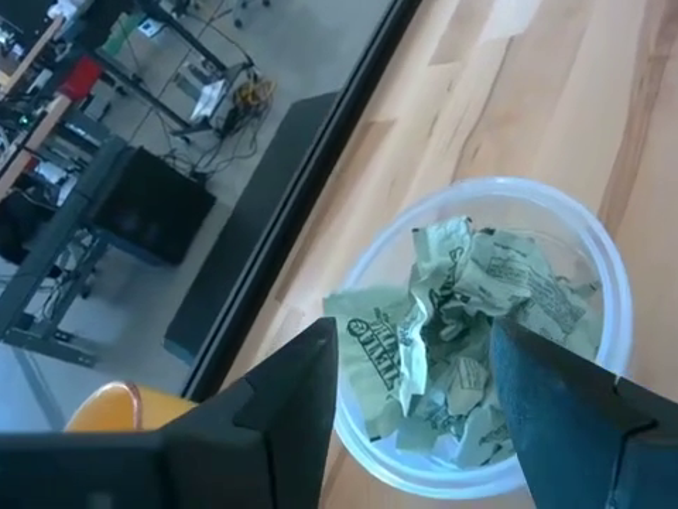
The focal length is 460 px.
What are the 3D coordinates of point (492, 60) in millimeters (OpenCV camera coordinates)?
(112, -142, 328)

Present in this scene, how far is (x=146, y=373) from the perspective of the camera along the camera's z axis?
226.2 cm

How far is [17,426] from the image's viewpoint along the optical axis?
116.66 inches

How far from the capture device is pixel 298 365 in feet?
0.263

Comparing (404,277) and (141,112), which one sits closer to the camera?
(404,277)

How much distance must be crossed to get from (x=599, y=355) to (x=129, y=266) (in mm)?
3305

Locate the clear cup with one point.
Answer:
[485,332]

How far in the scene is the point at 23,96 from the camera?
3141mm

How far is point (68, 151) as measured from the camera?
2.863m

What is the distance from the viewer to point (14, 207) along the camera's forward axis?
274.7 centimetres

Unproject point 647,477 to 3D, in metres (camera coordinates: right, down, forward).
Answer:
(0.037, 0.027, 0.051)

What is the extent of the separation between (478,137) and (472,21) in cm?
13.2

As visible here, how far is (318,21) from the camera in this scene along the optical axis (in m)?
3.041

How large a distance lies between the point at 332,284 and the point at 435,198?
0.164 meters

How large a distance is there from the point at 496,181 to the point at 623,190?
0.338 feet

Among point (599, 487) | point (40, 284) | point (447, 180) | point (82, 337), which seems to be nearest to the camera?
point (599, 487)

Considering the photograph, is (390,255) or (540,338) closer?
(540,338)

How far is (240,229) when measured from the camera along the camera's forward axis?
2.332 meters
